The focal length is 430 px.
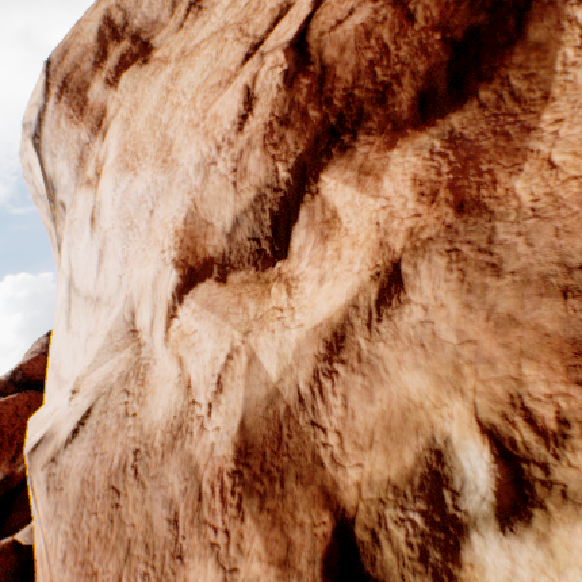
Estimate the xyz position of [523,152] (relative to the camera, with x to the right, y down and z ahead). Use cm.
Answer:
(129, -77, 243)

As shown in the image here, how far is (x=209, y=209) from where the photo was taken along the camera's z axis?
3879 millimetres

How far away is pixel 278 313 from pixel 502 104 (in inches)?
77.7

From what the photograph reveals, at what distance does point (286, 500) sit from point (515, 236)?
1929 millimetres

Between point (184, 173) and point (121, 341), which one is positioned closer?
point (184, 173)

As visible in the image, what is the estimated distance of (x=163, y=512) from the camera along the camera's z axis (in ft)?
9.96

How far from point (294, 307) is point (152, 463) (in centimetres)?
168

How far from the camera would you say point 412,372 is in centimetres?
210

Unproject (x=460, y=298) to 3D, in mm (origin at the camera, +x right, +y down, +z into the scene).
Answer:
(778, 38, 1973)

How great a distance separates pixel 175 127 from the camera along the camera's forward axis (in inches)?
189

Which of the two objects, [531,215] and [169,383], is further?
[169,383]

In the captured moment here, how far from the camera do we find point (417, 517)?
2.13 m

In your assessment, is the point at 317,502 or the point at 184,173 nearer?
the point at 317,502

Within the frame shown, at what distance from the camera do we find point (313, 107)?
11.0 ft

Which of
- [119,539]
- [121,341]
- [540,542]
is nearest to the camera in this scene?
[540,542]

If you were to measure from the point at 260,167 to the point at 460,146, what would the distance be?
1.53 metres

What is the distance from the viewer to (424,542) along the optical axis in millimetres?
2076

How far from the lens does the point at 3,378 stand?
15.1m

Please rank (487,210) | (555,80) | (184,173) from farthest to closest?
(184,173), (555,80), (487,210)

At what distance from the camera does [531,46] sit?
2820mm

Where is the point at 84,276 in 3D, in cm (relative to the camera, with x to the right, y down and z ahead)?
(-293, -19, 621)

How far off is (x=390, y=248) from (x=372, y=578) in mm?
1744

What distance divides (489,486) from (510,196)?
1.42 m
